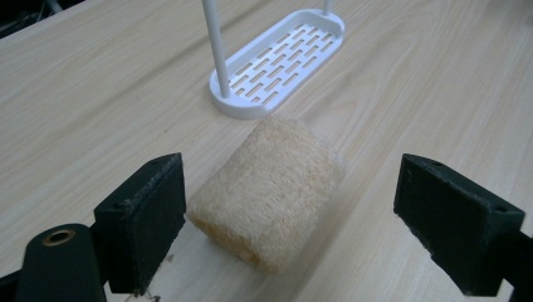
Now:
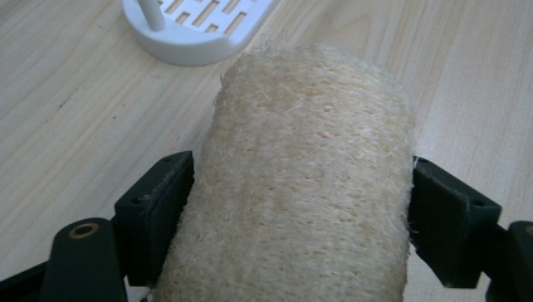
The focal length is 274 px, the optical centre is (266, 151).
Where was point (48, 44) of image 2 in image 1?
[164, 98]
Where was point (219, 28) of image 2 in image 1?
[260, 99]
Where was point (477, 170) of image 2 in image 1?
hidden
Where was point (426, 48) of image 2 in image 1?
[390, 125]
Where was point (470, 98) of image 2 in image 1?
hidden
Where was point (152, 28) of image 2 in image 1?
[223, 96]
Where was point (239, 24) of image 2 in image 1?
[272, 98]
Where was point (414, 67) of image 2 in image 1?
[378, 136]
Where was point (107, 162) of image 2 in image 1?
[184, 164]
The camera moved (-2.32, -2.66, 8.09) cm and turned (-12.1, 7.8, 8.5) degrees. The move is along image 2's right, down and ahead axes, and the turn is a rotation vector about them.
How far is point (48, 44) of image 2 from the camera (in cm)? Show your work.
Match in image 1: (164, 98)
Lens distortion: small
With the camera's turn undone = (164, 98) rotated by (12.1, -7.8, -8.5) degrees = (98, 50)
Disparity in x = 98 - 48 = 50 px
Pixels from centre = 98 - 266 = -168 px
Depth = (focal length · move right - pixels from centre · move ahead) / disparity = (274 · (-2.32) - (-168) · 8.09) / 50 = (-635.68 - (-1359.12)) / 50 = 723.44 / 50 = 14.5 cm
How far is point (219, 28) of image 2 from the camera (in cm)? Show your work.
Match in image 1: (260, 99)
Lens distortion: small
With the camera's turn undone = (260, 99) rotated by (12.1, -7.8, -8.5) degrees = (208, 39)
Disparity in x = 208 - 219 = -11 px
Pixels from centre = 208 - 266 = -58 px
Depth = (focal length · move right - pixels from centre · move ahead) / disparity = (274 · (-2.32) - (-58) · 8.09) / (-11) = (-635.68 - (-469.22)) / (-11) = -166.46 / (-11) = 15.1 cm
